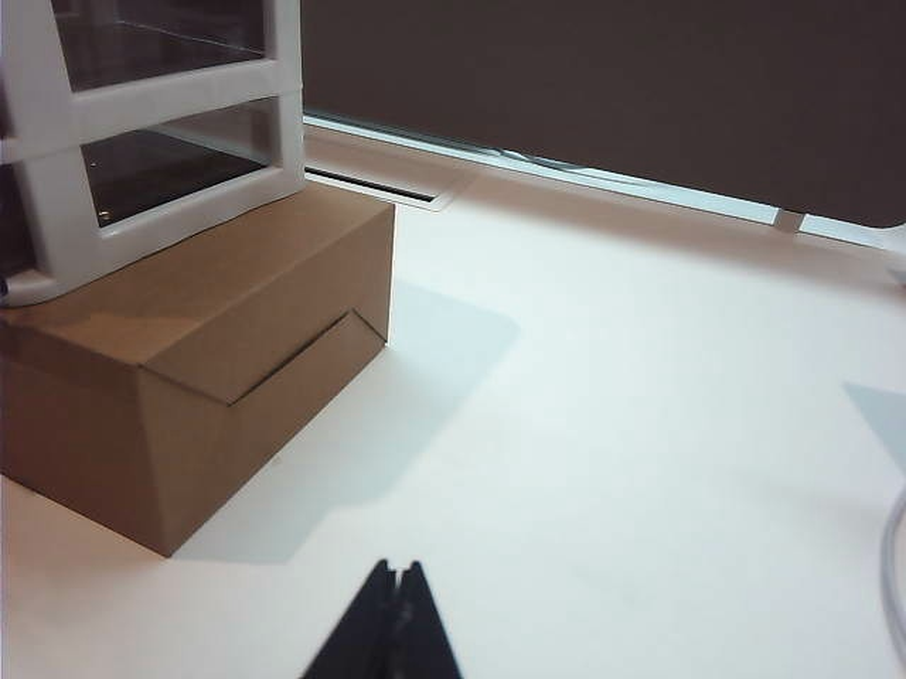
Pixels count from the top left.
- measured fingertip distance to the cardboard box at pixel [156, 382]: 5.8 inches
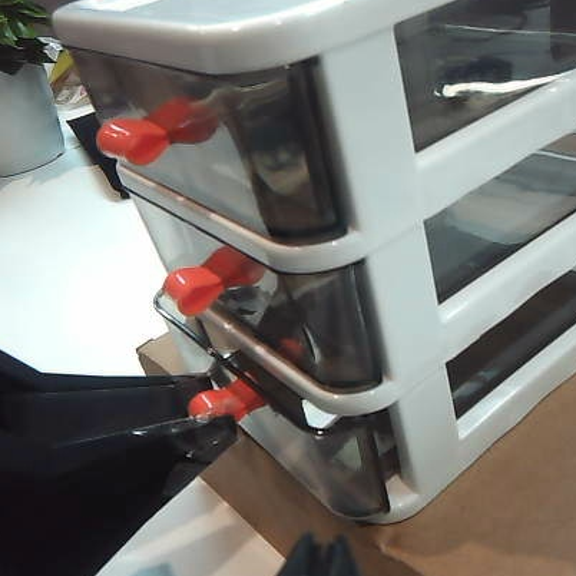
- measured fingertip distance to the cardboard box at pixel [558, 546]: 4.9 inches
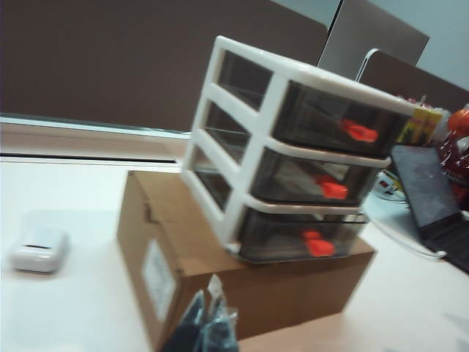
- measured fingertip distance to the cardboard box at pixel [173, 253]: 7.0 inches
